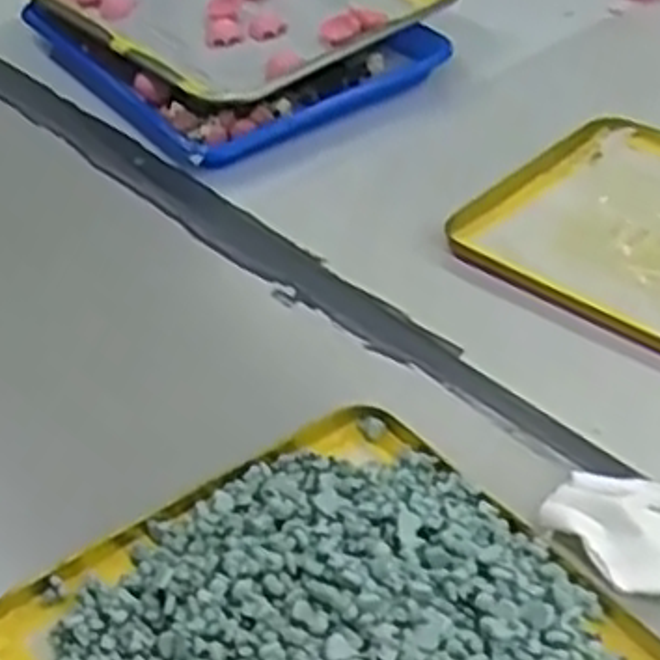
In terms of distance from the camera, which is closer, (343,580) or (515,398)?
(343,580)

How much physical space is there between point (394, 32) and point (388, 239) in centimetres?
24.4

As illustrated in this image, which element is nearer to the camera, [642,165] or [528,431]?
[528,431]

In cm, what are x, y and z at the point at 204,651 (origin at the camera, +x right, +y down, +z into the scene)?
(-5.5, 14.0, 49.3)

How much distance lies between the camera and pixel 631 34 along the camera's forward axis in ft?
3.257

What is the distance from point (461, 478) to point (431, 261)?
0.666 ft

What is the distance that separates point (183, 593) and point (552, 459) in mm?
212

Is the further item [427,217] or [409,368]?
[427,217]

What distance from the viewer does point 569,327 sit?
69.5 cm

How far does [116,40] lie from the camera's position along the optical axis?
0.925 metres

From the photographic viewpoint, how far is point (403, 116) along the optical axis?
0.884 metres

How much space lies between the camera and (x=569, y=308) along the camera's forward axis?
2.335 feet

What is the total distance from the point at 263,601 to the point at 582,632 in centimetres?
14.1

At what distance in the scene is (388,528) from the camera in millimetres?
546

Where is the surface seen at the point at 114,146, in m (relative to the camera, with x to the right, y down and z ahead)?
(-0.167, -0.143, 0.882)

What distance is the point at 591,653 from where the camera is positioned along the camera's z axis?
49.6cm

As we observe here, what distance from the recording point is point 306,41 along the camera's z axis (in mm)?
932

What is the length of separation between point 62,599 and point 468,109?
518 millimetres

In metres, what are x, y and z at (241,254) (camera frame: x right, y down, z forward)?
(-0.060, -0.051, 0.776)

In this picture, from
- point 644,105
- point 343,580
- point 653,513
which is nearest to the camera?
point 343,580

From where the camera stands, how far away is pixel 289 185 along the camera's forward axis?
831mm

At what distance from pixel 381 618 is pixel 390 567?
0.106 ft

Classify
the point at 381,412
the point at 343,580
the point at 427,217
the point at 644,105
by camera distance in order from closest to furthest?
the point at 343,580, the point at 381,412, the point at 427,217, the point at 644,105
